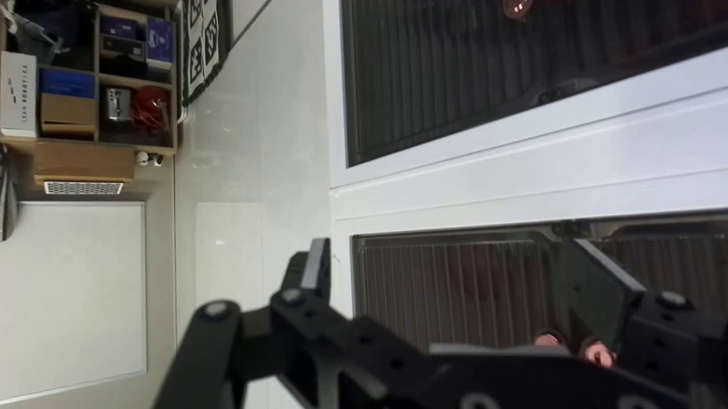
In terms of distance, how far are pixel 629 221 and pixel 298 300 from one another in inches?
6.28

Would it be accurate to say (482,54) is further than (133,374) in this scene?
No

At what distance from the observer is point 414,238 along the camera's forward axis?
30.7 centimetres

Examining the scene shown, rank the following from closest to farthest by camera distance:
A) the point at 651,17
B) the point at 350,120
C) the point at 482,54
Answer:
the point at 651,17, the point at 482,54, the point at 350,120

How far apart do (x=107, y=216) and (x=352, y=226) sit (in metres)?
2.324

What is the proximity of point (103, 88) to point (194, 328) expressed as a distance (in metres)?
2.614

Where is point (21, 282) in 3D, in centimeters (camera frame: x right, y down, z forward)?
(-164.5, 36.9, 200.6)

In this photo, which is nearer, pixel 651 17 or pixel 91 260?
pixel 651 17

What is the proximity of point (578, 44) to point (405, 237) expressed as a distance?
0.553 ft

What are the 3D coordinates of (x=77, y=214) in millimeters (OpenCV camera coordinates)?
(-1491, 47, 2166)

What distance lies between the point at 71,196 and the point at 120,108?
1.728 feet

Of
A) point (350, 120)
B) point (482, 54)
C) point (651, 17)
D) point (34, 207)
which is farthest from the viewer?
point (34, 207)

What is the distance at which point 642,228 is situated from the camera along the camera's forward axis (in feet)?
0.610

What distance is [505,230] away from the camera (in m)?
0.245

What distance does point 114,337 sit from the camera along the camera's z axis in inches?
86.54

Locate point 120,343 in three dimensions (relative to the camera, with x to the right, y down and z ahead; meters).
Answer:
(-1.290, 0.735, 2.211)

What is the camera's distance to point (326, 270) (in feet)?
0.461

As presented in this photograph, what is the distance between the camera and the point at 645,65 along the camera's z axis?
0.593 feet

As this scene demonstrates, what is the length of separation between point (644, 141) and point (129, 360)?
2610mm

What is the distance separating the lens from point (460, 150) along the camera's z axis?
0.262 m

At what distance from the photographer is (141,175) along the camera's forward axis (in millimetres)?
2342

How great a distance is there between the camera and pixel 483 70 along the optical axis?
0.809 feet

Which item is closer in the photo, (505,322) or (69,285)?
(505,322)
